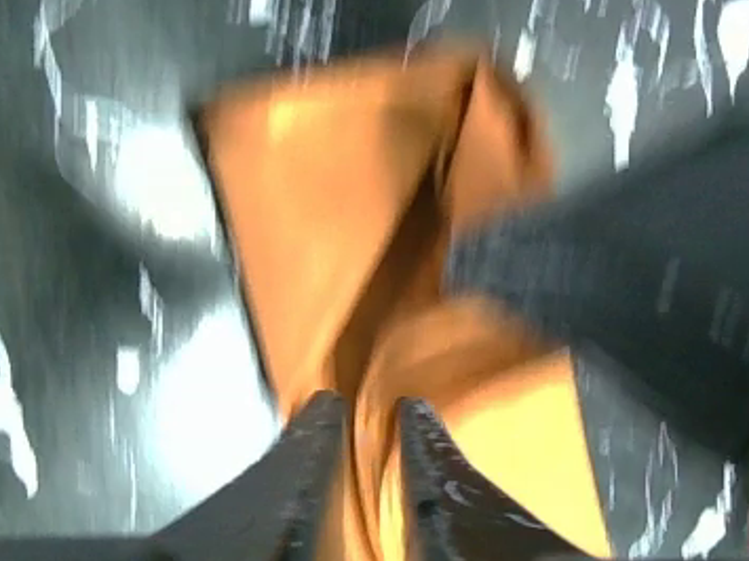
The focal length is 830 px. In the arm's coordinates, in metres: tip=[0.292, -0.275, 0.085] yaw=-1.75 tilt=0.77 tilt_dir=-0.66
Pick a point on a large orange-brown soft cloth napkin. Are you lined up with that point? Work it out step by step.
Large orange-brown soft cloth napkin: pixel (349, 167)
Going straight down, the gripper lands at: (277, 343)
Gap right in the picture ≈ 0.016 m
Gap up in the picture ≈ 0.044 m
Picture right, in the arm's axes = (cos(yaw), sin(yaw)) = (cos(-1.75), sin(-1.75)) = (-0.178, -0.984)
Picture up, in the arm's axes = (-sin(yaw), cos(yaw)) = (0.984, -0.178)
Move = gap right × picture right + gap up × picture up = 0.016 × (-0.178, -0.984) + 0.044 × (0.984, -0.178) = (0.040, -0.024) m
New position = tip + move = (0.292, -0.275) + (0.040, -0.024) = (0.332, -0.299) m
Distance to move = √(0.040² + (-0.024)²) = 0.047 m
Lined up (within 0.02 m)? 0.047 ≥ 0.02, so no
